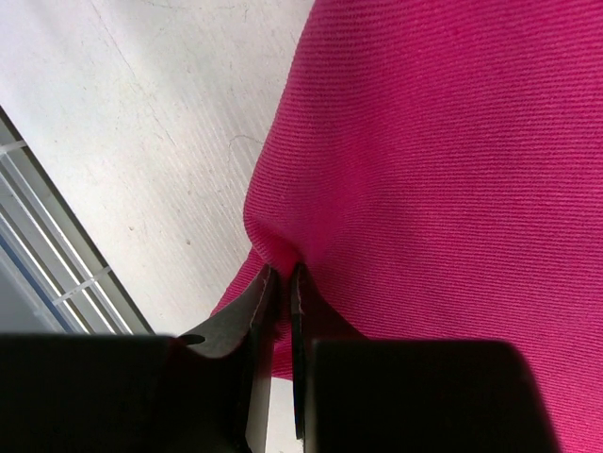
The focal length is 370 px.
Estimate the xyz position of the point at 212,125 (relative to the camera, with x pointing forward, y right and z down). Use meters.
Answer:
(0.154, -0.037, -0.044)

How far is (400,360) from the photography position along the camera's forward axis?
0.03 meters

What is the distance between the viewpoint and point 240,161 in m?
0.16

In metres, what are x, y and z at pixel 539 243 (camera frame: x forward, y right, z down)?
(0.108, 0.070, 0.003)

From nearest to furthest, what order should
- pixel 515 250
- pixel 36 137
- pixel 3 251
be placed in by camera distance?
pixel 515 250 → pixel 36 137 → pixel 3 251

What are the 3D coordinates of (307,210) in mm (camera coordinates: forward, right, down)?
(122, 2, -7)

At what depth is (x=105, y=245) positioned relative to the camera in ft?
0.71

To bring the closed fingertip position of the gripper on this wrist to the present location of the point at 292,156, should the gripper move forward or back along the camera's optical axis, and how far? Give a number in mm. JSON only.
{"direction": "back", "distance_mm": 40}

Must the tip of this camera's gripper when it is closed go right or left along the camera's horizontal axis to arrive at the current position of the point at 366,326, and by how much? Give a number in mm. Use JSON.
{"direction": "right", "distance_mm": 32}

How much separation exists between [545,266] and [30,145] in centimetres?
24.9

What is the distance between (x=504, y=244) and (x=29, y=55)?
221 mm

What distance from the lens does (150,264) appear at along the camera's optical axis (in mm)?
208

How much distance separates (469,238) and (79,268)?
0.769ft

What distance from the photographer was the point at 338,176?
0.12 metres

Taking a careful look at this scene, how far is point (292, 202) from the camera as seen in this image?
11.8 centimetres

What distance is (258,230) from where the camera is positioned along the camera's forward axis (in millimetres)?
124

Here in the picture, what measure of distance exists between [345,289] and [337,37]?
8.6 cm

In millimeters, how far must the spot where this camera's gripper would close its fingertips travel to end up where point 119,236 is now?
114

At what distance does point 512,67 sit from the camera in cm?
9.1

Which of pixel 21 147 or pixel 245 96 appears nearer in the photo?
pixel 245 96

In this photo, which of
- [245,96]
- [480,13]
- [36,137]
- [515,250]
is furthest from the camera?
[36,137]

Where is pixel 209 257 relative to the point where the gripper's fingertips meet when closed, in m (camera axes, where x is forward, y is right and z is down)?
(0.039, -0.041, -0.004)

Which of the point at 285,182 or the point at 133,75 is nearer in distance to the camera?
the point at 285,182

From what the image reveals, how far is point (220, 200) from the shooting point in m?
0.17

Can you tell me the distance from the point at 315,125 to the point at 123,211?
0.14 meters
